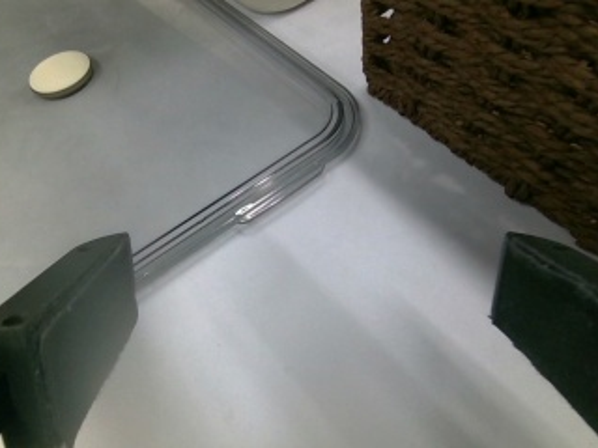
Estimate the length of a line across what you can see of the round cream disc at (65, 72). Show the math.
Physical size: about 3.5 cm
Edge pixels: (32, 89), (90, 60)
Size in pixels = sqrt((90 - 32)^2 + (89 - 60)^2) = 65 px
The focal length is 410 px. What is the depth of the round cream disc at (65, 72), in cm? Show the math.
Depth = focal length * physical size / size in pixels = 410 * 3.5 / 65 = 22.1 cm
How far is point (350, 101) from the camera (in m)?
0.184
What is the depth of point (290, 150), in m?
0.173
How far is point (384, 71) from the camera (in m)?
0.172
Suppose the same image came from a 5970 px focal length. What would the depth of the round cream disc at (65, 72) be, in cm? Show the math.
Depth = focal length * physical size / size in pixels = 5970 * 3.5 / 65 = 321.5 cm
